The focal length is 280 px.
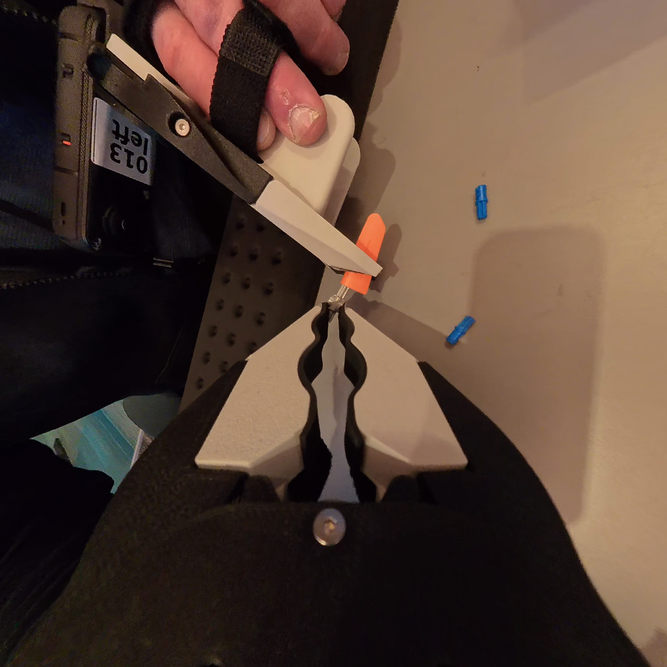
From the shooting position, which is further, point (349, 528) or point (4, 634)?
point (4, 634)

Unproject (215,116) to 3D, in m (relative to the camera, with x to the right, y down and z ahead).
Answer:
(-0.049, -0.090, 0.116)

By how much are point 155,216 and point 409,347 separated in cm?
21.8

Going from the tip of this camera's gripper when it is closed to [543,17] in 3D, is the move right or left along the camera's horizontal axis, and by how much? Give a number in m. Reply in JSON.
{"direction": "right", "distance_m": 0.101}

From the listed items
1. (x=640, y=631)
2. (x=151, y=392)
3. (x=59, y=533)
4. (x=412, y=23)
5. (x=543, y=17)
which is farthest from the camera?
(x=151, y=392)

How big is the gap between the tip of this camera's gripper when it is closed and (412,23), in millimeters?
187

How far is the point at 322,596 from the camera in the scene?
0.042 metres

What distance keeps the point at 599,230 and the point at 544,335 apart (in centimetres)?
4.7

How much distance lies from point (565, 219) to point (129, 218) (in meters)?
0.233

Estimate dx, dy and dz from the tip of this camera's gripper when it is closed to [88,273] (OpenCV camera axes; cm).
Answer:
(-18.1, -3.0, 5.4)

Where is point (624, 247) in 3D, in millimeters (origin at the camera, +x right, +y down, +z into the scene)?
(115, -34, 111)

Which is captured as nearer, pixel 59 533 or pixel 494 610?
pixel 494 610

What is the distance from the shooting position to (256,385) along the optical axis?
8.4 centimetres

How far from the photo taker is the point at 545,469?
11.6cm

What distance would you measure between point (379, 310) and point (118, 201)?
0.543 feet

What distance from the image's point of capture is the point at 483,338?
5.27 inches

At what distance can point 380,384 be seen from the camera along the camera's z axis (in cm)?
8.5

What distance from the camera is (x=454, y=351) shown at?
0.140 meters

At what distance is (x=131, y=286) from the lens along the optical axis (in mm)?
234

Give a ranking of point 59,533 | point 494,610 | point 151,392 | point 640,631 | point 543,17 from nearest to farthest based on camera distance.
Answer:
point 494,610 → point 640,631 → point 543,17 → point 59,533 → point 151,392

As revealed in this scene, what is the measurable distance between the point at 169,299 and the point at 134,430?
1.965 meters

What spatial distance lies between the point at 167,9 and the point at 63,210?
4.24 inches

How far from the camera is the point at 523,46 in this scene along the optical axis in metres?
0.139

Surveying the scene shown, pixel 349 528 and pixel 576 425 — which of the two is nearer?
pixel 349 528

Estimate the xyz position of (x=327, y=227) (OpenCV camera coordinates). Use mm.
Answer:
(-3, -49, 128)

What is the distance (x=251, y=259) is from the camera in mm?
202

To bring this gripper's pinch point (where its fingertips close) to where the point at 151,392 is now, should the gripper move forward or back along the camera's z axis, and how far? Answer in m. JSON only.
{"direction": "forward", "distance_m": 0.161}
